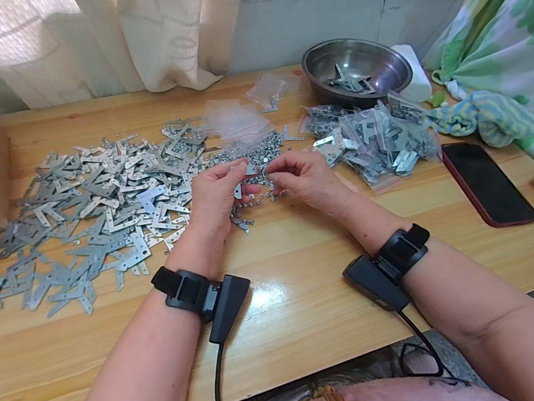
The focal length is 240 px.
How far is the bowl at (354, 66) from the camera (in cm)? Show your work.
Endpoints: (303, 71), (412, 71)
Physical size ≈ 23.6 cm
Apparent size = 412 - 303 = 109 px
Depth = focal length * physical size / apparent size = 240 * 23.6 / 109 = 52.0 cm
